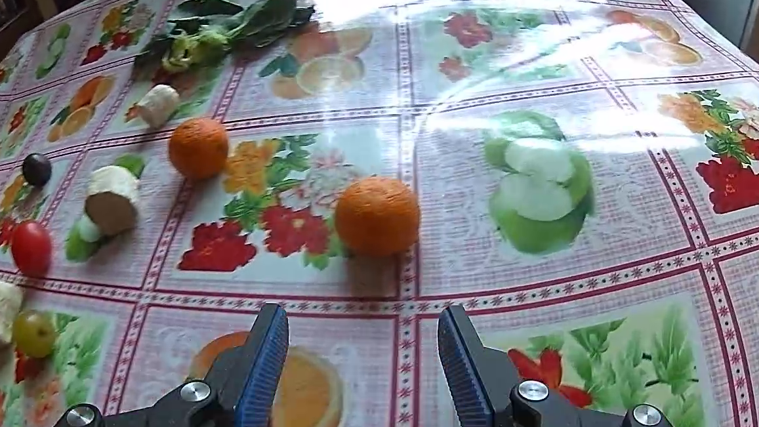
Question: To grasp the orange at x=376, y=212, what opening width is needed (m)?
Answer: 0.034

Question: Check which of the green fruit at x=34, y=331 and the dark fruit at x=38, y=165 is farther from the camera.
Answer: dark fruit

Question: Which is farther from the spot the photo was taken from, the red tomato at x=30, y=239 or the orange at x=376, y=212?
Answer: red tomato

